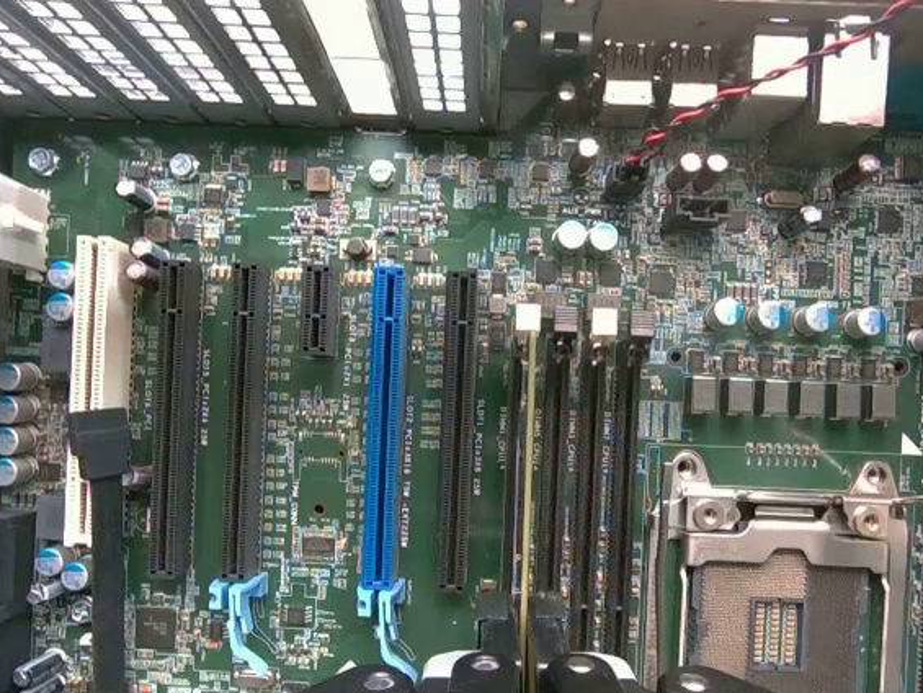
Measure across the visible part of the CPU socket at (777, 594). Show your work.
Physical size ≈ 6.7 cm
Endpoints: (681, 589), (906, 601)
Size in pixels = √((906 − 681)² + (601 − 589)²) = 225 px
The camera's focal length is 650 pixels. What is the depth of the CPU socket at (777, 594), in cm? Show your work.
Depth = focal length × physical size / size in pixels = 650 × 6.7 / 225 = 19.4 cm
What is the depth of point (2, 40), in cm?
14.9
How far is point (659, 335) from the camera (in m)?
0.190
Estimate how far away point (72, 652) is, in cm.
19.1
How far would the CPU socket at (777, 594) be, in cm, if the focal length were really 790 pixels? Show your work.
Depth = focal length × physical size / size in pixels = 790 × 6.7 / 225 = 23.5 cm
